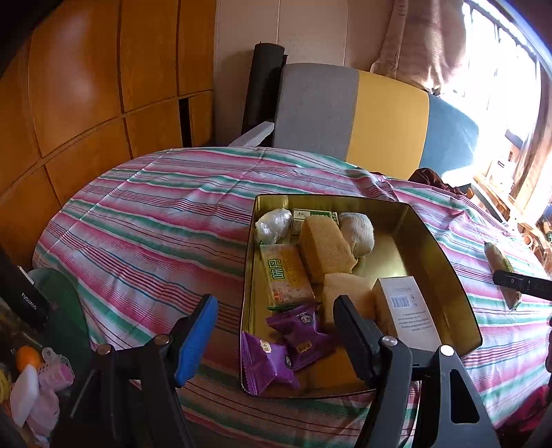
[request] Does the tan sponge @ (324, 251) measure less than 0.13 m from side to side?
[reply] yes
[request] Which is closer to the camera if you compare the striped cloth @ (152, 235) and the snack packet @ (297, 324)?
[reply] The snack packet is closer.
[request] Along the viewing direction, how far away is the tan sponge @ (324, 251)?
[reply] The camera is 24.3 cm from the tan sponge @ (324, 251).
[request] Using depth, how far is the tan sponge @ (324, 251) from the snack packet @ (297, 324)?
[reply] About 9.5 cm apart.
